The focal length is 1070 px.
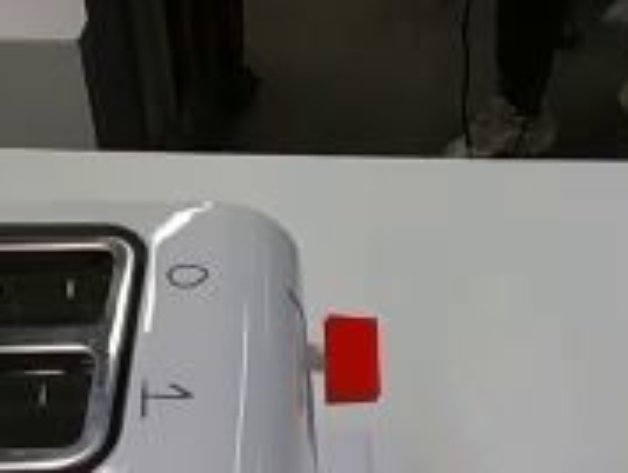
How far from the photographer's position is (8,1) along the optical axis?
1.60 metres

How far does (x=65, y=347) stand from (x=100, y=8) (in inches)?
46.92

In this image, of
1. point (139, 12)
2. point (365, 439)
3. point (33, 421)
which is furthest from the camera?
point (139, 12)

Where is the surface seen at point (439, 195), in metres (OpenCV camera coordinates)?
(0.089, -0.029, 0.760)

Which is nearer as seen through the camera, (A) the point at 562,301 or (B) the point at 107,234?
(B) the point at 107,234

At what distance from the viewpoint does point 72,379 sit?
332 mm

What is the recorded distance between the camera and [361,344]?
1.250 ft

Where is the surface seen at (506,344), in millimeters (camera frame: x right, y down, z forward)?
(115, 65, 647)

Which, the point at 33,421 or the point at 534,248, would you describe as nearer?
the point at 33,421

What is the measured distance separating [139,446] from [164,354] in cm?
3.4

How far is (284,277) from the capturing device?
0.36 meters

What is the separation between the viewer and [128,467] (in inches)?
11.34

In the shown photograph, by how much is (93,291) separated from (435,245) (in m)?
0.39

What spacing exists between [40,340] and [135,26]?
1226 mm

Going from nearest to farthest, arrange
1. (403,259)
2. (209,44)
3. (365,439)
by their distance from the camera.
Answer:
(365,439) < (403,259) < (209,44)

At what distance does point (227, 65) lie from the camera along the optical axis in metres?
2.19

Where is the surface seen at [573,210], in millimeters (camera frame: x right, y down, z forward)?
(178, -18, 745)

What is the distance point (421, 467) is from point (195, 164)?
31.6cm

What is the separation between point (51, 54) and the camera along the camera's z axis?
5.006ft

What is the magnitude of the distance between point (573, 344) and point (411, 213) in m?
0.15

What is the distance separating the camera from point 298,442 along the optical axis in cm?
31.2

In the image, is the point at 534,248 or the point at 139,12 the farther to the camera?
the point at 139,12

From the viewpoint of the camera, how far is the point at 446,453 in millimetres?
583
